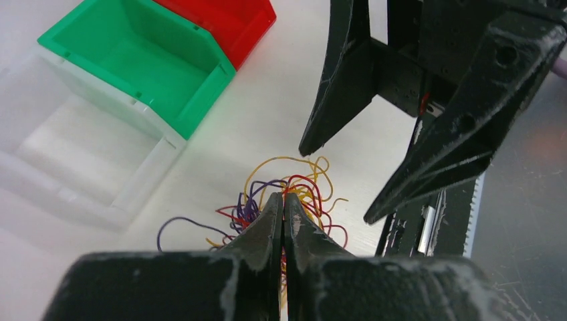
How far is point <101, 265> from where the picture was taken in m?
0.033 meters.
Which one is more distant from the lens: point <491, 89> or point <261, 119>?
The farther one is point <261, 119>.
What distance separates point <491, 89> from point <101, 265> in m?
Estimated: 0.142 meters.
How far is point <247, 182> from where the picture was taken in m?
About 0.385 meters from the camera.
